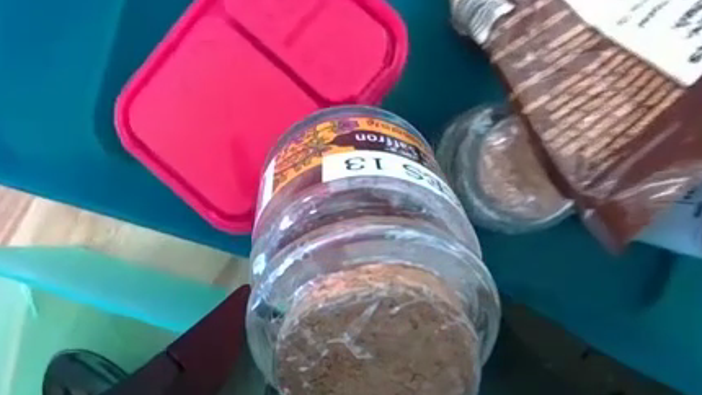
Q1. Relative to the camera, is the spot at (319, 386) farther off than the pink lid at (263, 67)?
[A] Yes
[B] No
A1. B

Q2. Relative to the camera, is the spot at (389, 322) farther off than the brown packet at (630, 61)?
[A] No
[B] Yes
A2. A

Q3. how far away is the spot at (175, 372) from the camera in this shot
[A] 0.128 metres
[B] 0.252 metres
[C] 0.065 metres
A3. C

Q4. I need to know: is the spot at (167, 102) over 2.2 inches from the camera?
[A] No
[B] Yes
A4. B

